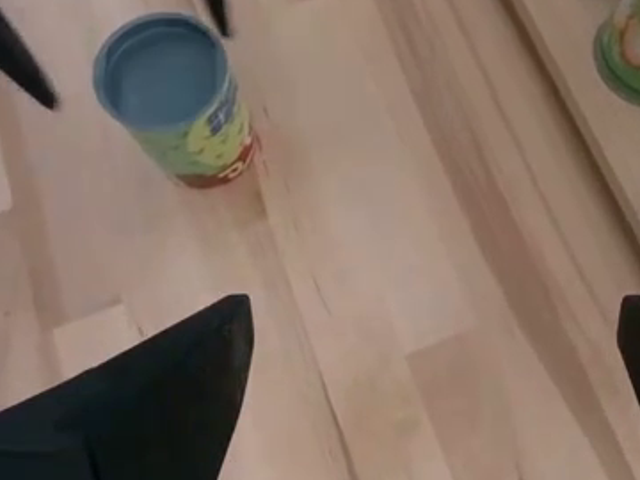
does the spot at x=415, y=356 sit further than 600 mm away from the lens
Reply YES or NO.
NO
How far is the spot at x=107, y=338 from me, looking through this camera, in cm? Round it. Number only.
34
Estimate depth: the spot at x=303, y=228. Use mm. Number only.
350
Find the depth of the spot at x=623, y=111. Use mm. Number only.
307
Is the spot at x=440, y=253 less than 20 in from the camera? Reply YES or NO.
YES
